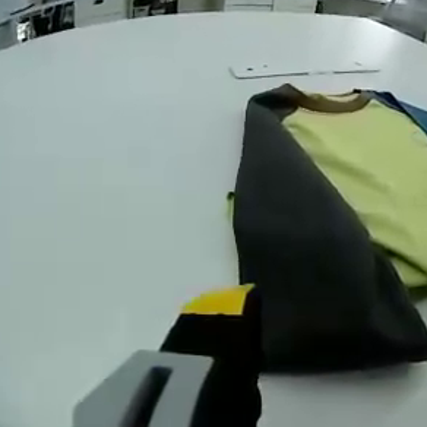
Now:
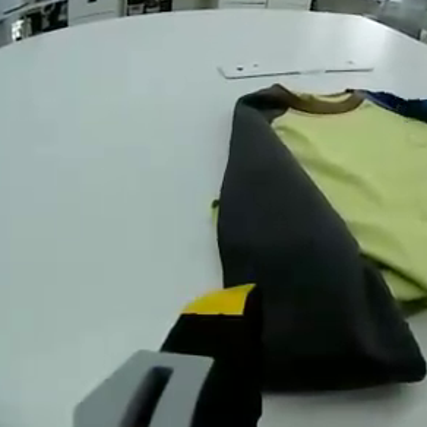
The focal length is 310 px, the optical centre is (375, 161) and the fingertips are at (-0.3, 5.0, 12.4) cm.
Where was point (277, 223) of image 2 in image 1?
[292, 213]
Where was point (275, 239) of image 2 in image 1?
[291, 228]
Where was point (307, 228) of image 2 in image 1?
[321, 220]
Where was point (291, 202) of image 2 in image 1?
[306, 195]
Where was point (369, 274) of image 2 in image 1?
[379, 261]
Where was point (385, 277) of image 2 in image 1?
[394, 264]
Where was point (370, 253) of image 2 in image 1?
[380, 242]
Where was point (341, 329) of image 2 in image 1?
[354, 312]
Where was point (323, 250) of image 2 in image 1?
[337, 239]
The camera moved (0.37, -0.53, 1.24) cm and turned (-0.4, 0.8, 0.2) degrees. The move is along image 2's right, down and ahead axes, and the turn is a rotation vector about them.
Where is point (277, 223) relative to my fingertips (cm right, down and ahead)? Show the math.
In image 1: (292, 213)
Lens distortion: too large to triangulate
Depth ~ 19.1 cm
Right of the camera ~ -6.4 cm
Down from the camera ~ 4.0 cm
Offset = (right, down, depth) - fingertips = (-6.4, 4.0, 19.1) - (-0.3, 5.0, 12.4) = (-6.1, -1.0, 6.7) cm
Between the fingers? no
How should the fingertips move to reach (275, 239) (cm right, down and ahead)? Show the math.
In image 1: (291, 228)
Lens distortion: small
Without the rotation = (291, 228) rotated by (0.4, -0.8, -0.2) degrees = (287, 226)
Disparity in y = 226 - 239 = -13 px
Pixels from centre = 226 - 161 = 65 px
Depth = (focal length * move down - pixels from centre * move ahead) / disparity = (310 * (-0.53) - 65 * 1.24) / (-13) = (-164.3 - 80.6) / (-13) = -244.9 / (-13) = 18.8 cm
Right of the camera ~ -6.4 cm
Down from the camera ~ 5.0 cm
Offset = (right, down, depth) - fingertips = (-6.4, 5.0, 18.8) - (-0.3, 5.0, 12.4) = (-6.1, 0.0, 6.4) cm
Between the fingers? no
